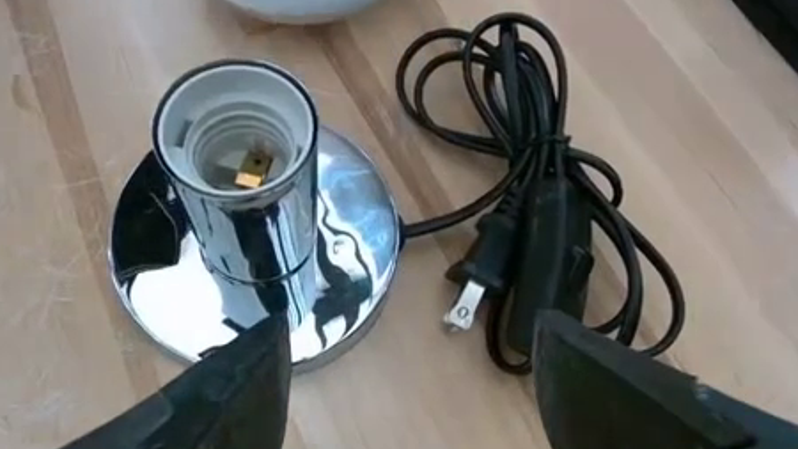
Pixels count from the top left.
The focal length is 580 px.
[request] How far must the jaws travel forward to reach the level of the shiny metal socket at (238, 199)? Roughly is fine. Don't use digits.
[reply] three centimetres
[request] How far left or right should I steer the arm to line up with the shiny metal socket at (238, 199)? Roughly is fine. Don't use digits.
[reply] left four centimetres
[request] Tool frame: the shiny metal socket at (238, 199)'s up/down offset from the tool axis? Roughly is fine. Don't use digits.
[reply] up two centimetres
